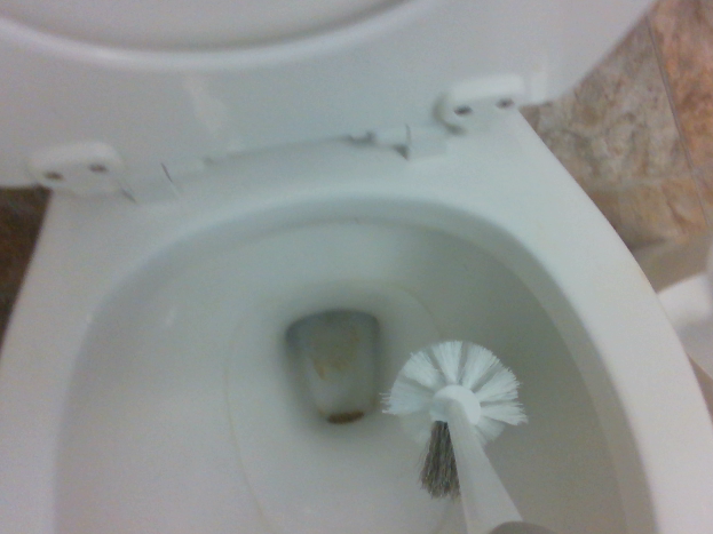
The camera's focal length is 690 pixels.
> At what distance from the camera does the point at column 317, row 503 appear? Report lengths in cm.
Looking through the camera, the point at column 317, row 503 is about 47.9 cm away.
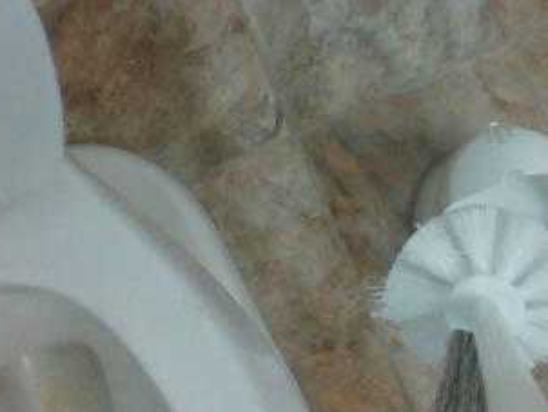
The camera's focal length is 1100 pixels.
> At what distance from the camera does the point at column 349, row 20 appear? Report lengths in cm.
Looking through the camera, the point at column 349, row 20 is about 92.2 cm away.
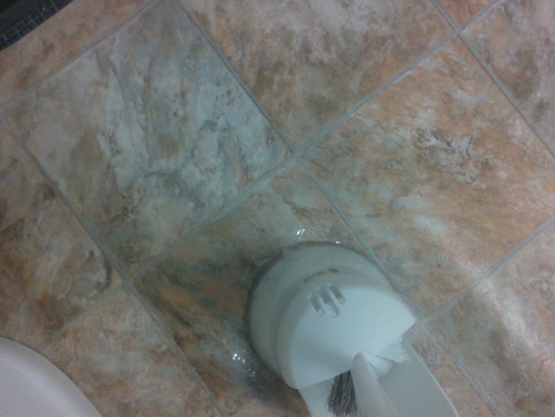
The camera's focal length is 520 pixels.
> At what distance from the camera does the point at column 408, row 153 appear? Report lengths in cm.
Looking through the camera, the point at column 408, row 153 is about 48.9 cm away.
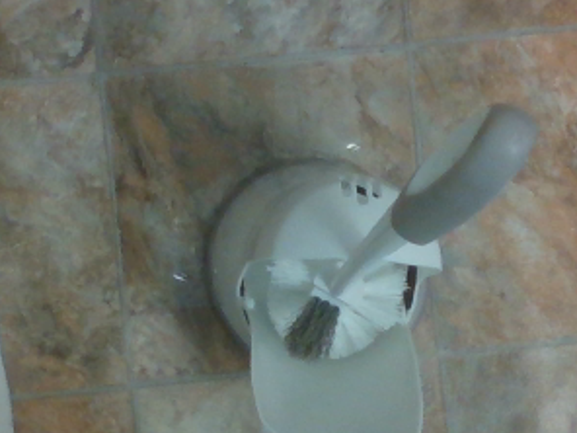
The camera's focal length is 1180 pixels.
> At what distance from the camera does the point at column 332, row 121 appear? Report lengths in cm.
Looking through the camera, the point at column 332, row 121 is about 74.4 cm away.
